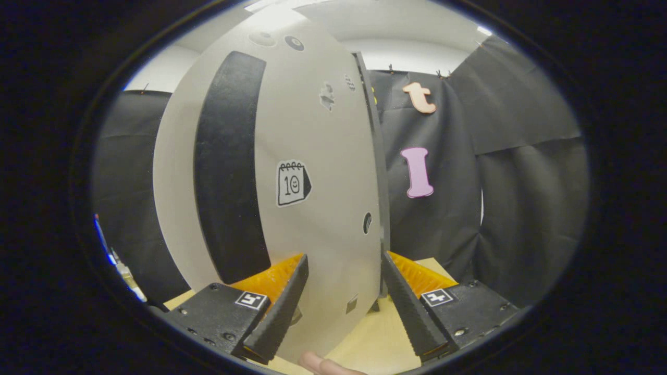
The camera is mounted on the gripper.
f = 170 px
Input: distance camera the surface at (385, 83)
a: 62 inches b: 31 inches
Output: b
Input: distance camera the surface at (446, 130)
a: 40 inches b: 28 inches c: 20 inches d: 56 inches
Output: b
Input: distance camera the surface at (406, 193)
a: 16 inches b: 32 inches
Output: b
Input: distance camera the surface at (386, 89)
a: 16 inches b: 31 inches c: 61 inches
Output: b
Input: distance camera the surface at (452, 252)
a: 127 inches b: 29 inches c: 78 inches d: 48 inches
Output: b
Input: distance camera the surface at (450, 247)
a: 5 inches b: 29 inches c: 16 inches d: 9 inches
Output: b
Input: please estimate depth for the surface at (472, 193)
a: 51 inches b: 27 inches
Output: b
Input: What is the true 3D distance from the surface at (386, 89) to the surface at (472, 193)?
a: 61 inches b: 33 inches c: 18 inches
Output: b
